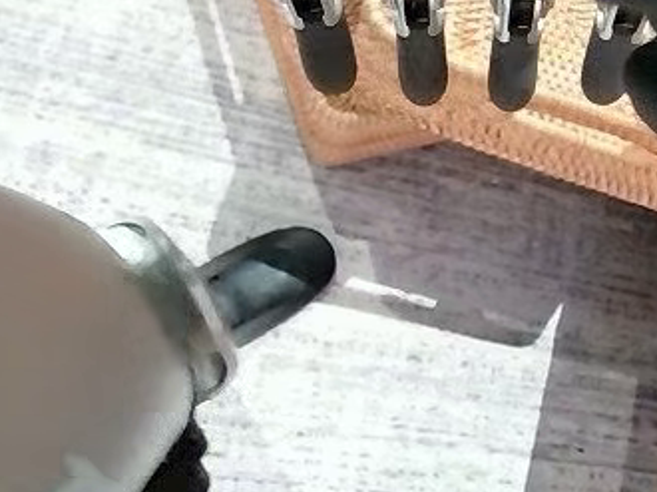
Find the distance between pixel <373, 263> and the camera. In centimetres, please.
55.8
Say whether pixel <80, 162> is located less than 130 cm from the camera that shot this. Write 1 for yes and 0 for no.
1
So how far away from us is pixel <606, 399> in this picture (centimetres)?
55.9
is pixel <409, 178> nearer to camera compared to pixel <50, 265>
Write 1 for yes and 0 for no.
0
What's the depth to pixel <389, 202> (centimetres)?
56.3
